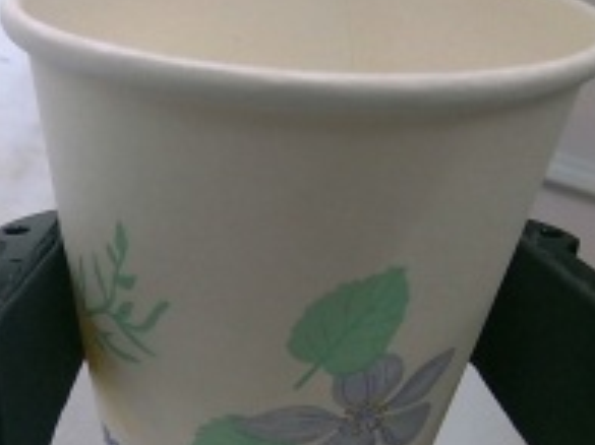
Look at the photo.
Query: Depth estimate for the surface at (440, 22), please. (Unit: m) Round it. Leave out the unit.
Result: 0.10
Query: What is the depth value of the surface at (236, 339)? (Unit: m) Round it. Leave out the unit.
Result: 0.07
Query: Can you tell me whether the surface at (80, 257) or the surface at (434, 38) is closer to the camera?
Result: surface at (80, 257)
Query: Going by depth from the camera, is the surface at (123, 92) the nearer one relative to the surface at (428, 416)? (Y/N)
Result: Y
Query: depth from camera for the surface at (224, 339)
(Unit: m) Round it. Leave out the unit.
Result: 0.07
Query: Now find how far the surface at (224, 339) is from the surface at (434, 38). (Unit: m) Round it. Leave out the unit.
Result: 0.06
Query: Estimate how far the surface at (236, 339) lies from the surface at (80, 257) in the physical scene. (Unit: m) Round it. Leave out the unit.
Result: 0.02
